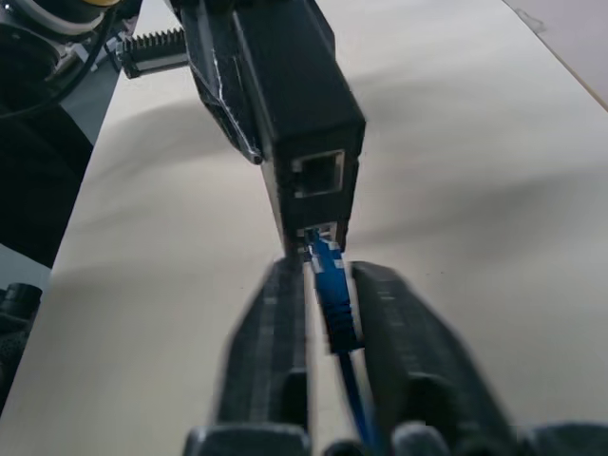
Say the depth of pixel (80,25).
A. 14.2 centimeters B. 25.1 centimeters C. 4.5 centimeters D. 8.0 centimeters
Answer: B.
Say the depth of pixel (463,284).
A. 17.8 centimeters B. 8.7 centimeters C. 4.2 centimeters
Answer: A.
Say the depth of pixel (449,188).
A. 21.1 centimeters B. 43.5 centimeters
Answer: A.
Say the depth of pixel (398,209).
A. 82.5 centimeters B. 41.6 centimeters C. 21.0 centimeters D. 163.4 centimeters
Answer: C.
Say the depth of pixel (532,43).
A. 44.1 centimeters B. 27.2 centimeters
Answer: B.
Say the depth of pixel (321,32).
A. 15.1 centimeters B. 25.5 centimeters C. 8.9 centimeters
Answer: C.
